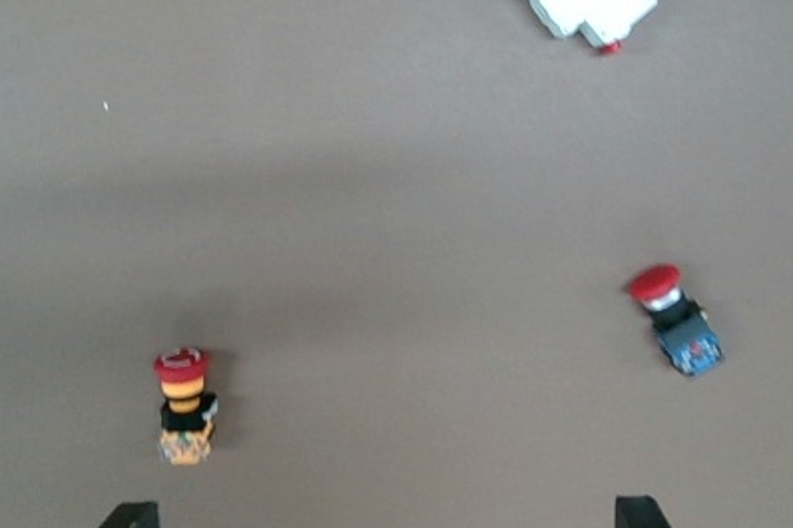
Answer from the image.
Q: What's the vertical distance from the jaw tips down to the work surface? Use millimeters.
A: 402
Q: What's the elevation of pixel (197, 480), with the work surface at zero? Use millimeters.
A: 0
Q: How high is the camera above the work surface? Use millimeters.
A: 554
